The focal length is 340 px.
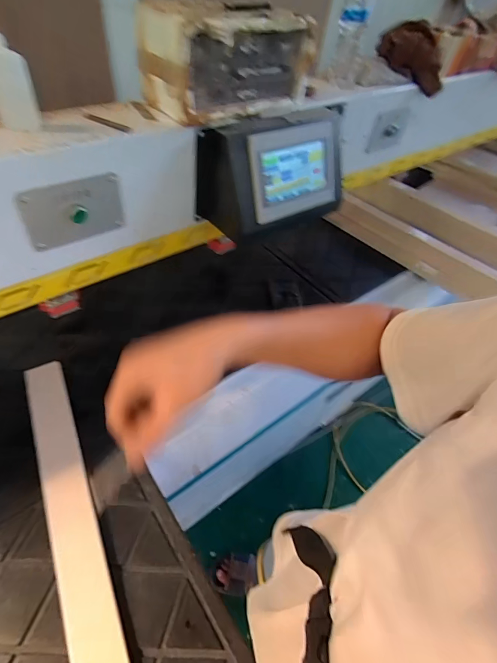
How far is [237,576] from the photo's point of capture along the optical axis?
49.07 inches

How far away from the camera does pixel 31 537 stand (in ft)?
1.801

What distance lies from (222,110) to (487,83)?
104.6 centimetres

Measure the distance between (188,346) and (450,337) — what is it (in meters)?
0.240

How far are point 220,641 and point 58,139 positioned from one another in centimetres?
72.9

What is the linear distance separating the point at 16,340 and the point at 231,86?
0.694m

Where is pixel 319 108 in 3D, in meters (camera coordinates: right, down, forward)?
(0.140, -0.457, 0.678)

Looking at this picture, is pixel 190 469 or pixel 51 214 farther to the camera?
pixel 190 469

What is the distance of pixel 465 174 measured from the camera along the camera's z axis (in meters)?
1.500

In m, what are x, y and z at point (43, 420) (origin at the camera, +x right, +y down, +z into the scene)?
(-0.400, 0.169, 0.647)

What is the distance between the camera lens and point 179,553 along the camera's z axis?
1.832ft

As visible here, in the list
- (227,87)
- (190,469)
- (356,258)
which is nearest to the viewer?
(227,87)

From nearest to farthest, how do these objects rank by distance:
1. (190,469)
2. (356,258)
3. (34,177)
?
(34,177)
(190,469)
(356,258)

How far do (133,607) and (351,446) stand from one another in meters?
1.260

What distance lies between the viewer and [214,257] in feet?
3.309

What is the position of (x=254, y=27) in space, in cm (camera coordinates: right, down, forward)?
(0.7, -45.5, 47.8)

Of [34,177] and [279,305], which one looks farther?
[279,305]

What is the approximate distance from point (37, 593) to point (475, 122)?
1.670 meters

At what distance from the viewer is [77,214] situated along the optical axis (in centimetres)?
48.8

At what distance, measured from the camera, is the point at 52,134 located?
1.464 feet

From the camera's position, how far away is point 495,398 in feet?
0.883

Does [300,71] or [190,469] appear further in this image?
[190,469]

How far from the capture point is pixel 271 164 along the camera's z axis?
1.960 ft
